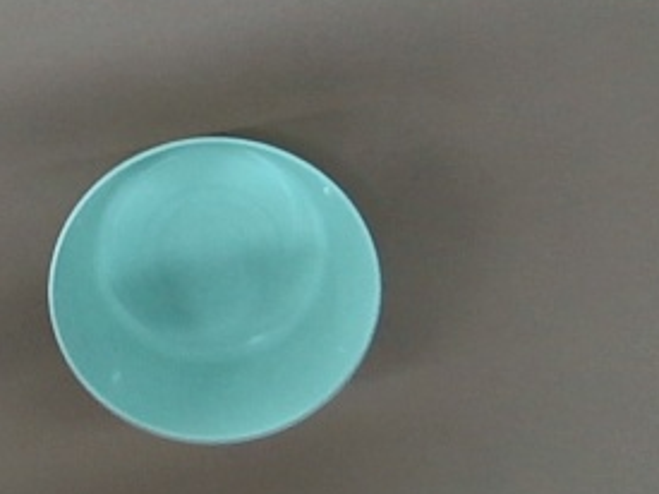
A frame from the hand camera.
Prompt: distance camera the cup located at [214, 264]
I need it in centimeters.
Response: 38.0 cm.

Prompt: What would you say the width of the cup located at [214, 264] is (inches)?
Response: 4.9 in.

